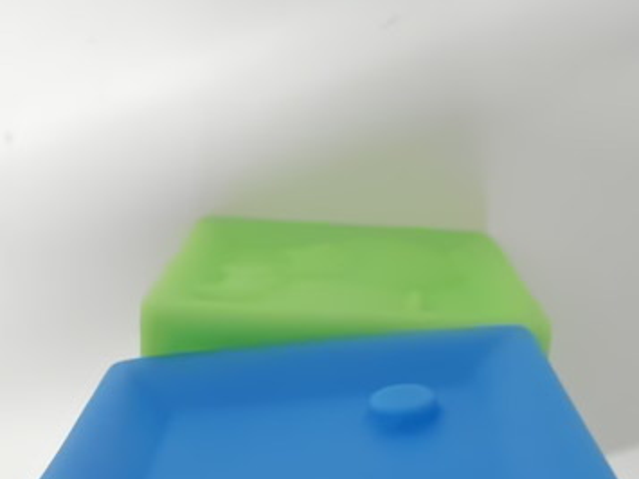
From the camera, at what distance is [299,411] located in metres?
0.099

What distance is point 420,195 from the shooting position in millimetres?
164

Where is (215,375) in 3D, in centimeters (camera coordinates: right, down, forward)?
(-1.3, 1.6, 10.9)

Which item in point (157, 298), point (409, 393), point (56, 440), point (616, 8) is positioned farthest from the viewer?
point (56, 440)

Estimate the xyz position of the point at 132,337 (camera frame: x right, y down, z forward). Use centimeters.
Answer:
(-3.5, 1.9, 17.2)

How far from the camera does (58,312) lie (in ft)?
0.562

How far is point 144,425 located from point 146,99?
0.079 m

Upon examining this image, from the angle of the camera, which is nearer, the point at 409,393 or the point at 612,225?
the point at 409,393

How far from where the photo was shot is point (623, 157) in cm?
16.2

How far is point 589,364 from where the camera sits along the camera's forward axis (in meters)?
0.170

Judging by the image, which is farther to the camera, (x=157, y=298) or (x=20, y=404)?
(x=20, y=404)

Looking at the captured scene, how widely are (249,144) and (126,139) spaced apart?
0.071 feet

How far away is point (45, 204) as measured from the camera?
0.167m

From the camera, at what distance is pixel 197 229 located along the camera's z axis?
0.162 metres

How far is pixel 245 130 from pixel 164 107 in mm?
15

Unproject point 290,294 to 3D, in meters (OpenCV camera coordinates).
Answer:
(-0.004, 0.007, 0.124)

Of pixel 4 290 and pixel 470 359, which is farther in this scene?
pixel 4 290

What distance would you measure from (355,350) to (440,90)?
0.212 feet

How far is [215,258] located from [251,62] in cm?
3.8

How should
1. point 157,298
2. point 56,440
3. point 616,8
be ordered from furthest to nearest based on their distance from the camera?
point 56,440 > point 616,8 > point 157,298

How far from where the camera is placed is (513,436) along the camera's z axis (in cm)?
8.8

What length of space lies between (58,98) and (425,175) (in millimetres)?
66

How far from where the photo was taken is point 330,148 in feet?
0.535
